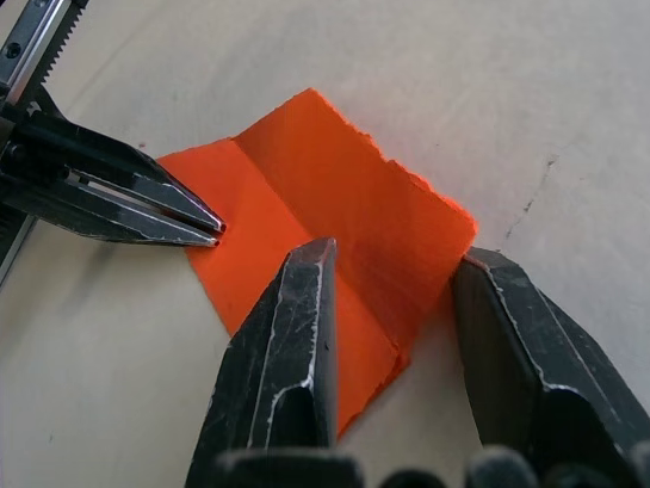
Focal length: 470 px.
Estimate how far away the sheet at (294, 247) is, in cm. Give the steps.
True span ≈ 6.8 cm
Endpoints: (225, 325), (380, 154)
Span in pixels = √((380 - 225)² + (325 - 154)²) = 231 px
Distance from the camera = focal length · true span / span in pixels = 470 · 6.8 / 231 = 13.8 cm
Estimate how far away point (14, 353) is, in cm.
19.7
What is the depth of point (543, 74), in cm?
11.7
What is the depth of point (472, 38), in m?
0.134
